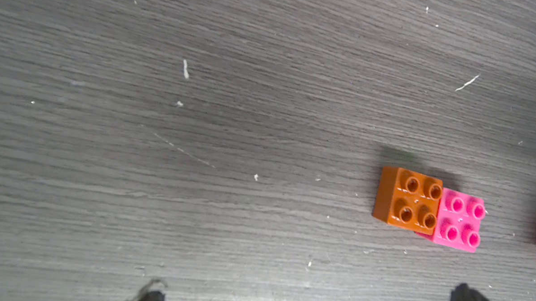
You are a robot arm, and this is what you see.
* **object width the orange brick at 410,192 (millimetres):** 36
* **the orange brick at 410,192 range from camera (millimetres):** 170
